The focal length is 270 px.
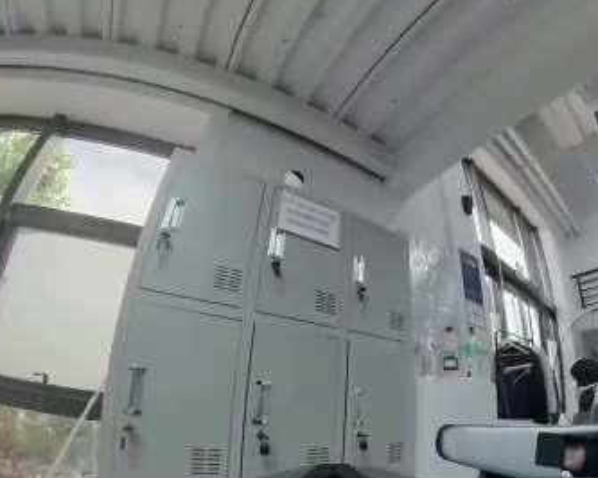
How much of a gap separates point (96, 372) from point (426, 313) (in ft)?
4.849

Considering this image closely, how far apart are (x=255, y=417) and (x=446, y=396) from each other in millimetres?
693

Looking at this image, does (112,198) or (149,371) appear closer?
(149,371)

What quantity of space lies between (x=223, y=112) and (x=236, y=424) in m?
1.628

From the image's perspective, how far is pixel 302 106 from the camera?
5.872 feet

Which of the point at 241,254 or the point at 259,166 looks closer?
the point at 241,254

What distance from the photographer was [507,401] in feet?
5.138

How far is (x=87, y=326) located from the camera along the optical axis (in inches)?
42.55

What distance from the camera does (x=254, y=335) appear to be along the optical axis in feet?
2.165

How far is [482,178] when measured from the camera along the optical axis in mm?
4187

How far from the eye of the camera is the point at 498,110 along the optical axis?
1316mm

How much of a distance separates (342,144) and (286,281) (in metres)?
1.324

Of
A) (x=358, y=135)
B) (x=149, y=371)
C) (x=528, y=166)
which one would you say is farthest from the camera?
(x=528, y=166)

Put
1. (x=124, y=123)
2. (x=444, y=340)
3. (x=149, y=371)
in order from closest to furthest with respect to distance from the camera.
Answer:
(x=149, y=371)
(x=444, y=340)
(x=124, y=123)

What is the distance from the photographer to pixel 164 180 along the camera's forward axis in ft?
2.518

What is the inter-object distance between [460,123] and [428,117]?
0.926 ft

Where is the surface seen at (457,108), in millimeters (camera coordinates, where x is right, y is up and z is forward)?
(911, 845, 1531)

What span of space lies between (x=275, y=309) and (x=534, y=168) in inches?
217.34

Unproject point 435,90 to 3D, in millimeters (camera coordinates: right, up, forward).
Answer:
(792, 958, 1575)

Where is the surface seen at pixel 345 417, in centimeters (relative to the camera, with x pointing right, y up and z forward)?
(12.8, -49.5, 64.0)

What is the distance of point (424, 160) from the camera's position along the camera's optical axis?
1.733 meters

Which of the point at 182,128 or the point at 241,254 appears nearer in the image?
the point at 241,254

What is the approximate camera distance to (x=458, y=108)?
59.67 inches
